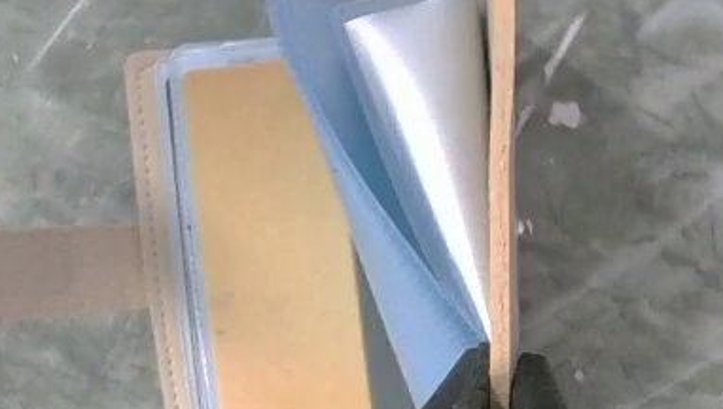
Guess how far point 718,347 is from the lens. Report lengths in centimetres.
16.7 cm, roughly.
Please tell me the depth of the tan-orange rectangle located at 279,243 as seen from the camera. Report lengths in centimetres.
About 19.7 cm.
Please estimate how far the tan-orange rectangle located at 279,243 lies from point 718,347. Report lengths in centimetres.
Just about 10.2 cm.
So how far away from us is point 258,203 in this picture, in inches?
7.8 in, roughly.
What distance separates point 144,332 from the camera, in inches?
It's about 9.7 in away.
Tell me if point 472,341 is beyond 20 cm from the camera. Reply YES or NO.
NO
